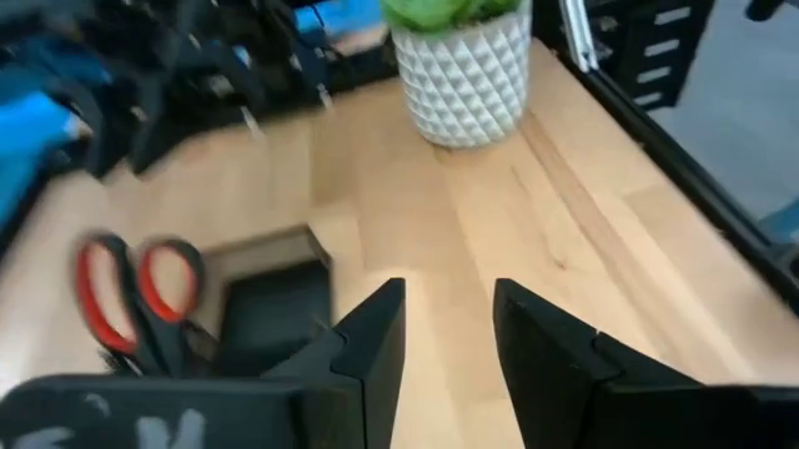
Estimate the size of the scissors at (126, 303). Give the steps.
Real span ≈ 6.4 cm
Opposite edges: (77, 299), (193, 309)
Span in pixels = √((193 − 77)² + (309 − 299)²) = 116 px
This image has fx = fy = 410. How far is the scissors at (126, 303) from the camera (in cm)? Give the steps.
Distance from the camera = focal length × real span ÷ span in pixels = 410 × 6.4 ÷ 116 = 22.6 cm
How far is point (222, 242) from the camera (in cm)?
42.0
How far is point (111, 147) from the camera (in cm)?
32.8
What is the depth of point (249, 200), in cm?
45.4
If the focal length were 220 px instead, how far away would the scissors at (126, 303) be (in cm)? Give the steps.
Distance from the camera = focal length × real span ÷ span in pixels = 220 × 6.4 ÷ 116 = 12.1 cm
